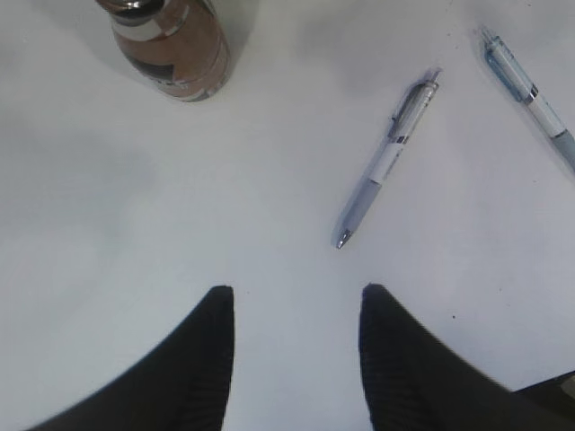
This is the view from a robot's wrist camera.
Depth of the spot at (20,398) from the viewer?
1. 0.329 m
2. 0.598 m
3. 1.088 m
1
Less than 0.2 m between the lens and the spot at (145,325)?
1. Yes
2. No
2
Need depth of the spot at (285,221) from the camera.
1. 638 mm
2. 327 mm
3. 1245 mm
2
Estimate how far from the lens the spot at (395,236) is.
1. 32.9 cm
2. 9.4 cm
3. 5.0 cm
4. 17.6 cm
1
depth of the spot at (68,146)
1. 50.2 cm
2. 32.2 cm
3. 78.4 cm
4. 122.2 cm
2
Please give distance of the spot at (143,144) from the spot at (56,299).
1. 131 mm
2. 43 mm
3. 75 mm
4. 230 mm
1
